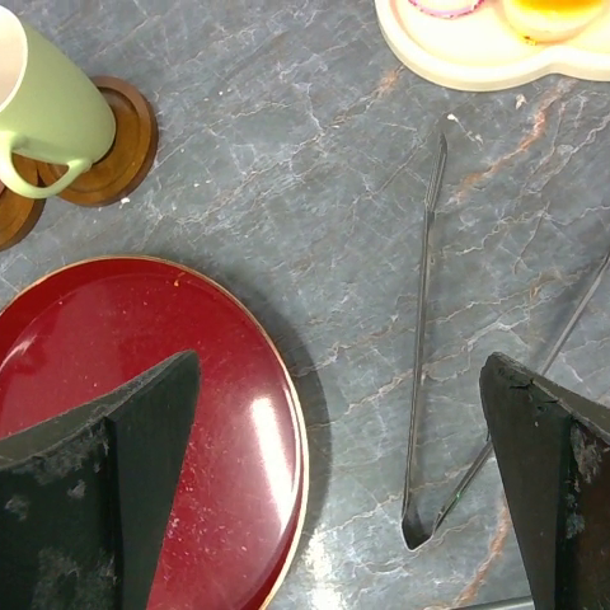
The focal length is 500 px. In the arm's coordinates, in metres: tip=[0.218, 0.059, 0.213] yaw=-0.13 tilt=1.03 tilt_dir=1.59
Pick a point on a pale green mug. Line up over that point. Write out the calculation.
Pale green mug: pixel (4, 76)
Going straight down, the gripper lands at: (407, 368)
Error right in the picture ≈ -0.278 m
Error up in the picture ≈ 0.210 m
Picture right, in the arm's axes = (cos(yaw), sin(yaw)) = (cos(-0.13), sin(-0.13)) = (0.992, -0.130)
Picture up, in the arm's axes = (-sin(yaw), cos(yaw)) = (0.130, 0.992)
Move = error right × picture right + error up × picture up = -0.278 × (0.992, -0.130) + 0.210 × (0.130, 0.992) = (-0.248, 0.244) m
New position = tip + move = (0.218, 0.059) + (-0.248, 0.244) = (-0.030, 0.303) m
Distance to move = √((-0.248)² + 0.244²) = 0.348 m
Lined up to begin with (within 0.02 m)? 0.348 ≥ 0.02, so no
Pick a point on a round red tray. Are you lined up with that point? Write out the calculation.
Round red tray: pixel (97, 323)
Going straight down, the gripper lands at: (407, 368)
Error right in the picture ≈ -0.246 m
Error up in the picture ≈ 0.036 m
Picture right, in the arm's axes = (cos(yaw), sin(yaw)) = (cos(-0.13), sin(-0.13)) = (0.992, -0.130)
Picture up, in the arm's axes = (-sin(yaw), cos(yaw)) = (0.130, 0.992)
Move = error right × picture right + error up × picture up = -0.246 × (0.992, -0.130) + 0.036 × (0.130, 0.992) = (-0.239, 0.068) m
New position = tip + move = (0.218, 0.059) + (-0.239, 0.068) = (-0.021, 0.127) m
Distance to move = √((-0.239)² + 0.068²) = 0.248 m
Lined up (within 0.02 m)? 0.248 ≥ 0.02, so no
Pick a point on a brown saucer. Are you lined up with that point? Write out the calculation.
Brown saucer: pixel (113, 177)
Going straight down, the gripper lands at: (407, 368)
Error right in the picture ≈ -0.232 m
Error up in the picture ≈ 0.154 m
Picture right, in the arm's axes = (cos(yaw), sin(yaw)) = (cos(-0.13), sin(-0.13)) = (0.992, -0.130)
Picture up, in the arm's axes = (-sin(yaw), cos(yaw)) = (0.130, 0.992)
Move = error right × picture right + error up × picture up = -0.232 × (0.992, -0.130) + 0.154 × (0.130, 0.992) = (-0.210, 0.183) m
New position = tip + move = (0.218, 0.059) + (-0.210, 0.183) = (0.008, 0.242) m
Distance to move = √((-0.210)² + 0.183²) = 0.279 m
Lined up (within 0.02 m)? 0.279 ≥ 0.02, so no
